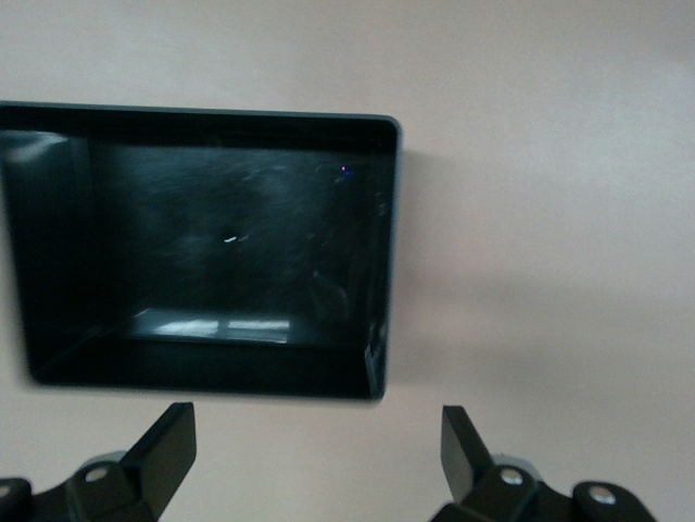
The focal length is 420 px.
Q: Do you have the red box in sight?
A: no
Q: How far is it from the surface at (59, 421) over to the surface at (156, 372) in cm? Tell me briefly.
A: The Euclidean distance from the surface at (59, 421) to the surface at (156, 372) measures 19.6 centimeters.
